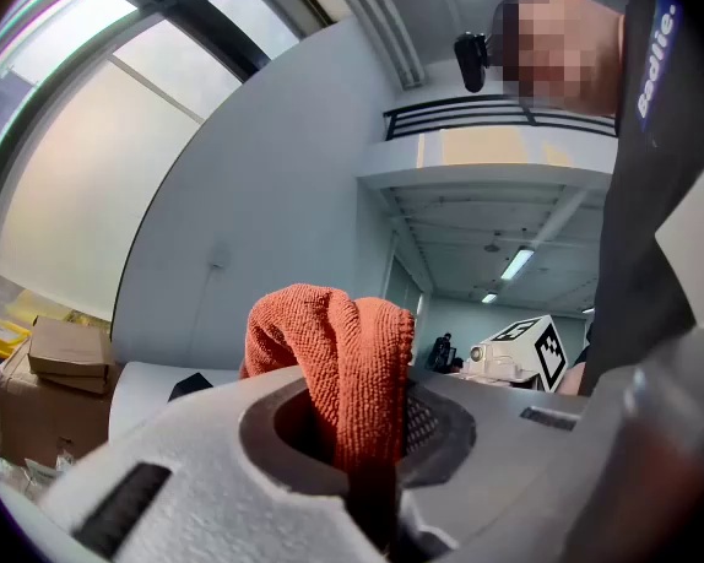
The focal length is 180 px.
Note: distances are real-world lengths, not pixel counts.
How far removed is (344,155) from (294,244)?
0.880 m

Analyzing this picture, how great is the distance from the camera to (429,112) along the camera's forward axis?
1445mm

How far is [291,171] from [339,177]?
458mm

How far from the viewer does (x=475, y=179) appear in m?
1.100

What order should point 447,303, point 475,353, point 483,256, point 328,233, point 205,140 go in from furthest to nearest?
1. point 447,303
2. point 483,256
3. point 328,233
4. point 205,140
5. point 475,353

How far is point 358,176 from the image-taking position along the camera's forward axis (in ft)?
4.875

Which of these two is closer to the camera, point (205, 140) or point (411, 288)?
point (205, 140)

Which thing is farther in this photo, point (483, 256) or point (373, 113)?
point (483, 256)

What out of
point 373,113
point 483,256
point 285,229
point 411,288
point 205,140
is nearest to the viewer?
point 205,140

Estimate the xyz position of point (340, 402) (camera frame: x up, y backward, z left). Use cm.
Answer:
(-5.4, -7.5, 0.5)

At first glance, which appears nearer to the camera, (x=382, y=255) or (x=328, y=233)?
(x=328, y=233)

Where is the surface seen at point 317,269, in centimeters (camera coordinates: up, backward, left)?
(8.4, -126.9, 24.3)

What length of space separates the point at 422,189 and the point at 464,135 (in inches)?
27.24

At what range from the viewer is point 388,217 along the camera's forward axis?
80.92 inches

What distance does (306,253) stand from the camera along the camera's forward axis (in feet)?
3.820

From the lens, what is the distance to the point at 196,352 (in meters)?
0.681

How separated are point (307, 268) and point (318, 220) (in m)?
0.339

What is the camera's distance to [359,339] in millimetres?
81

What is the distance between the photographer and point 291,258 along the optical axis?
1.074 m

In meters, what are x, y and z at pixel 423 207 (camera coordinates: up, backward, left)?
(0.852, -1.976, -0.840)

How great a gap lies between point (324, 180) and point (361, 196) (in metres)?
0.489

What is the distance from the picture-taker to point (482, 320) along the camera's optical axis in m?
4.086

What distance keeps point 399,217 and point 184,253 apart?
206.5 cm
